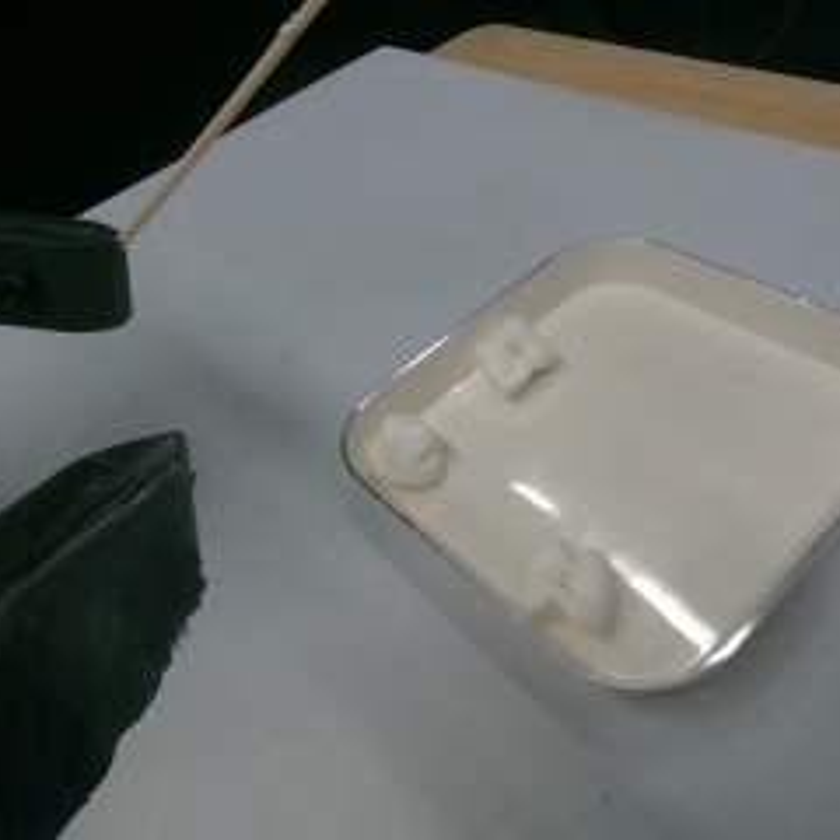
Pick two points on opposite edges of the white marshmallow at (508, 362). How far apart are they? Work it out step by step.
Actual size ≈ 2.5 cm
Edge pixels: (488, 381), (538, 336)
Size in the image = √((538 − 488)² + (381 − 336)²) = 67 px
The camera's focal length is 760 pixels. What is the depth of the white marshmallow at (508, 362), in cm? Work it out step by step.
Depth = focal length × actual size / size in the image = 760 × 2.5 / 67 = 28.4 cm
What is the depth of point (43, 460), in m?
0.32
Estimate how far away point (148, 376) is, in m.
0.34
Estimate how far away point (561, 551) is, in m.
0.22
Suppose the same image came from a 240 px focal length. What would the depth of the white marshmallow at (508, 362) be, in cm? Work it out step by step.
Depth = focal length × actual size / size in the image = 240 × 2.5 / 67 = 9.0 cm
